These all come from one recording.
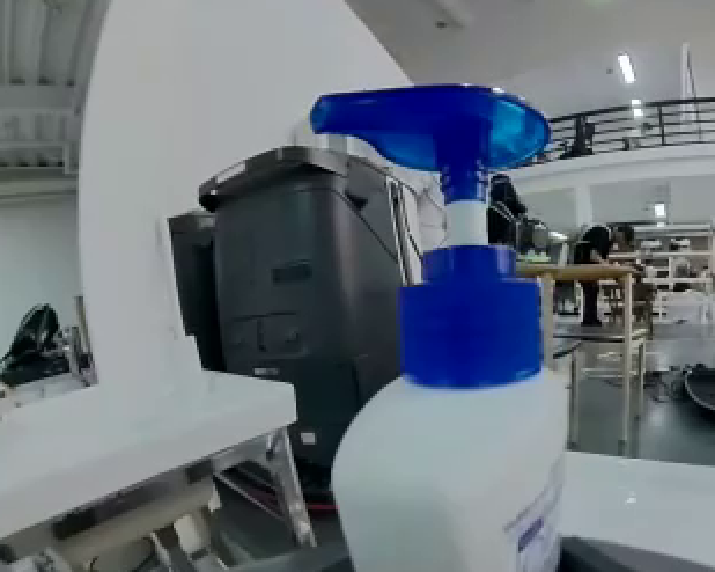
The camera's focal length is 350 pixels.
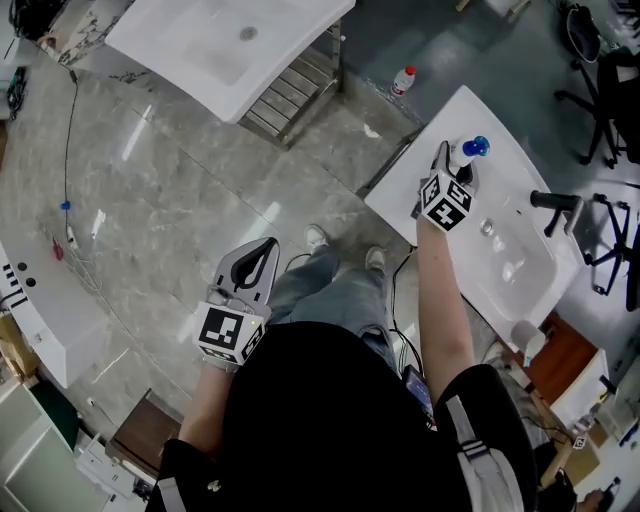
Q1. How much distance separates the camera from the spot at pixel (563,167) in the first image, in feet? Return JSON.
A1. {"result_ft": 16.6}

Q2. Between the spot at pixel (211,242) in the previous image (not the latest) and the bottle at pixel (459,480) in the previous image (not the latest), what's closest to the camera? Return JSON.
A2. {"result": "bottle at pixel (459,480) in the previous image (not the latest)"}

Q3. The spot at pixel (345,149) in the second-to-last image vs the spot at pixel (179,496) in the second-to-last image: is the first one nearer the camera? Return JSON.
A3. {"result": false}

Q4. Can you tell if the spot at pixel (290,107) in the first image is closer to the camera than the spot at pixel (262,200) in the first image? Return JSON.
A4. {"result": false}

